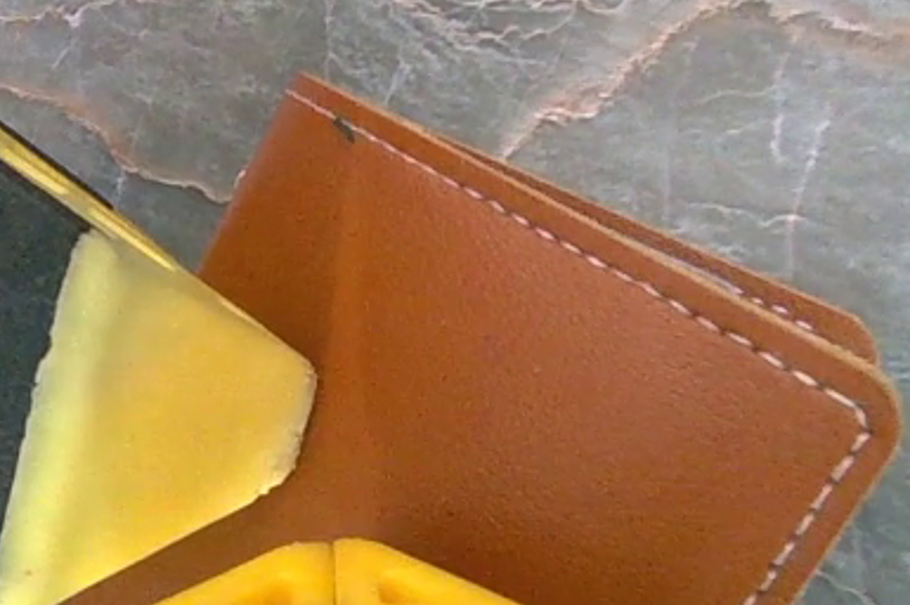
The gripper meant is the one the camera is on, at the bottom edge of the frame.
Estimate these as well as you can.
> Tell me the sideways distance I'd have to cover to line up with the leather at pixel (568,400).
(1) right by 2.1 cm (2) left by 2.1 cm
(1)
